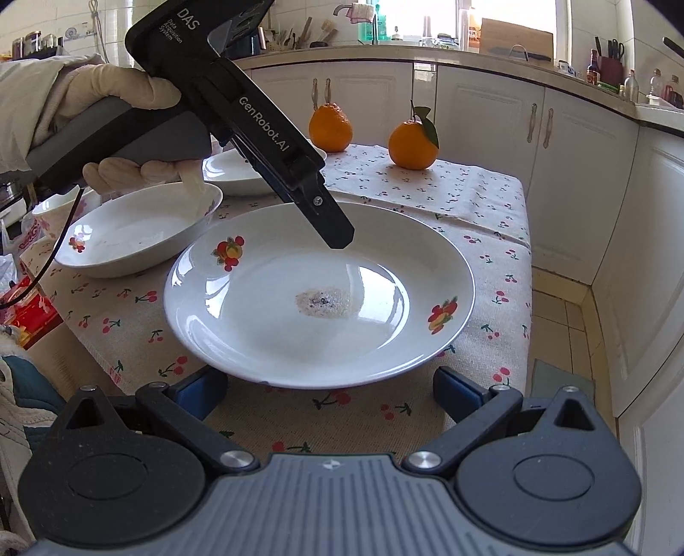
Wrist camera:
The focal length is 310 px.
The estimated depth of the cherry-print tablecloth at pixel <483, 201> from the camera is 376 mm.
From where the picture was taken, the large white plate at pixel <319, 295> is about 204 mm away.
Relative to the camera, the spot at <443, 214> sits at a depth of 316 mm.
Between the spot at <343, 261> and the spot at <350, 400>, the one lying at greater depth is the spot at <343, 261>.
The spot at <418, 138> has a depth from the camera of 428 mm.
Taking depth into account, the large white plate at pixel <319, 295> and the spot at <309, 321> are 24 mm apart.
